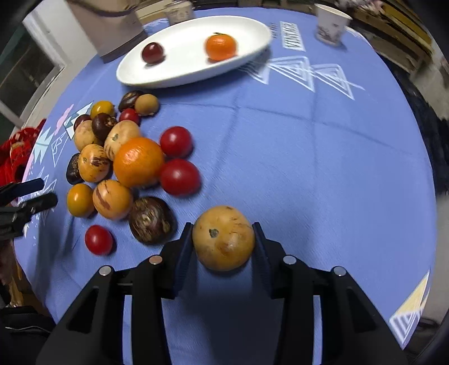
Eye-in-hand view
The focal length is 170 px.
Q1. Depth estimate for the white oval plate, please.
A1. 153 millimeters

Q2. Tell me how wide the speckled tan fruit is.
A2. 39 millimeters

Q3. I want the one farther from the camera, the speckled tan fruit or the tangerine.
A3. The tangerine

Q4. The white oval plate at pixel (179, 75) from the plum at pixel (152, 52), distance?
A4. 127 millimeters

